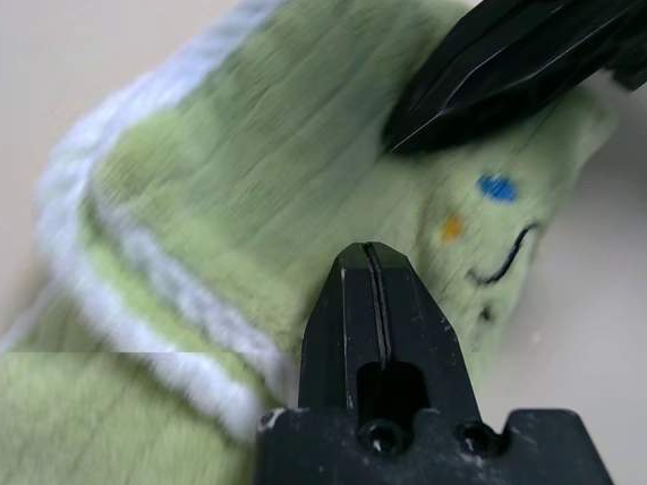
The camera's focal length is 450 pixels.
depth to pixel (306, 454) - 2.3 in.
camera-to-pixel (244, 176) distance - 5.6 in.
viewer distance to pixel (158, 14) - 7.2 in.
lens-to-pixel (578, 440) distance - 2.4 in.
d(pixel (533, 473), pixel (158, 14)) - 7.8 in.
